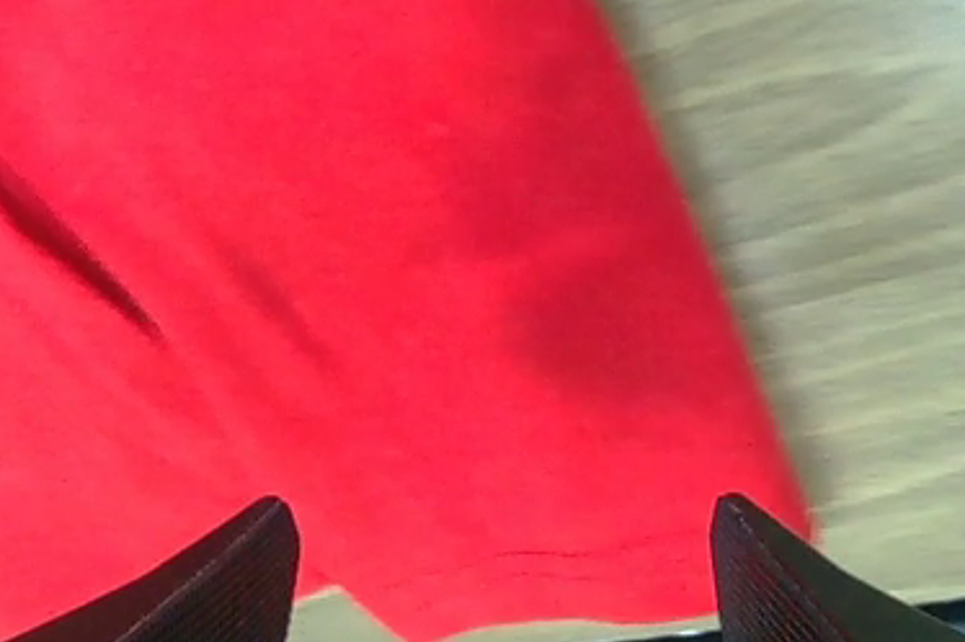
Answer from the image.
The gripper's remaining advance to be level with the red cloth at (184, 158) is 0.068 meters.
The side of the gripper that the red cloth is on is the left.
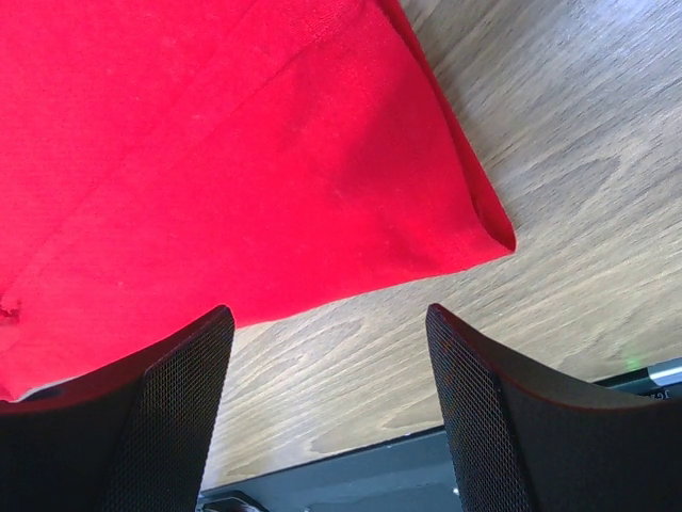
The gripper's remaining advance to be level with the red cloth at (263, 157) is 0.070 meters.
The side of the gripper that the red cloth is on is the left.
